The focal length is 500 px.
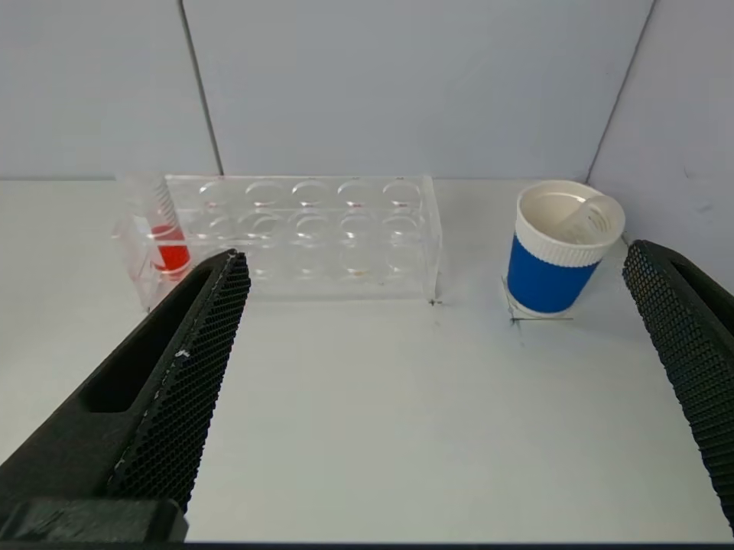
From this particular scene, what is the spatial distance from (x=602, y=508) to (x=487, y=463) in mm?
74

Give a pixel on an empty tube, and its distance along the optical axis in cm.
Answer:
(586, 221), 36.7 cm

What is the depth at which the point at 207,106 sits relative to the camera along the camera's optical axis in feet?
1.586

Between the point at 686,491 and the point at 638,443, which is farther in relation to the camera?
the point at 638,443

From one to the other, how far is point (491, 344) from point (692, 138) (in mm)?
224

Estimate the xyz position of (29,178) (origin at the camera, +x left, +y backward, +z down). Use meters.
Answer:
(0.347, -0.534, -0.100)

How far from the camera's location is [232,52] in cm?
44.4

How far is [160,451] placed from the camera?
8.1 centimetres

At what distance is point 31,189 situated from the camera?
0.522 m

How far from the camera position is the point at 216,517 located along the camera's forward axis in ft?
0.977

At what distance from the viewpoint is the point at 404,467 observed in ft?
1.044

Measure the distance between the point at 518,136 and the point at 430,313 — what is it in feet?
0.738

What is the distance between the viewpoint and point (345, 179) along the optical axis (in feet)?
1.373

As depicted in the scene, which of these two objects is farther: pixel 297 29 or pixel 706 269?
pixel 297 29

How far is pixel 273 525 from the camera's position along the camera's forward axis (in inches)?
11.59

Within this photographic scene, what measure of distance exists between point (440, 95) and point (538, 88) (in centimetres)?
9.4

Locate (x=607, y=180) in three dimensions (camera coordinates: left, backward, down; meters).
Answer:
(-0.250, -0.503, -0.098)

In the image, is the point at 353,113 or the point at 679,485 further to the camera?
the point at 353,113
